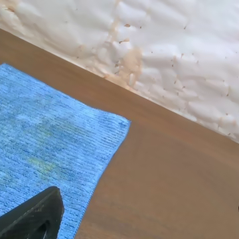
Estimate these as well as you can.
the blue cloth at pixel (12, 146) forward offset from the fingertips along the gripper's pointing direction: 6.5 inches.
lateral correction for the blue cloth at pixel (12, 146): Left: 7.8 inches.
